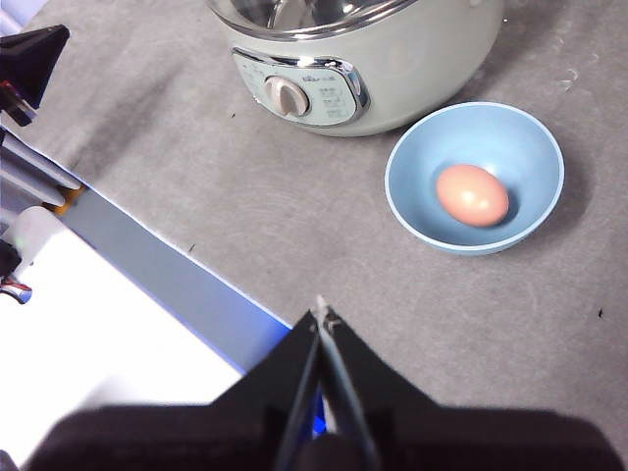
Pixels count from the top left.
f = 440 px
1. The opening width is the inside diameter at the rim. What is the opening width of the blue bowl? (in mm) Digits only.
114
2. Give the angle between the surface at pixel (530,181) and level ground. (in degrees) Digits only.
60
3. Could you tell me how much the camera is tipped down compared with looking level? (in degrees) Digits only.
60
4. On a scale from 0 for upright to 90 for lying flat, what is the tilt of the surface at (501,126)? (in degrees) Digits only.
19
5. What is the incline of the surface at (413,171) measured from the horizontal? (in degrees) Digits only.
64
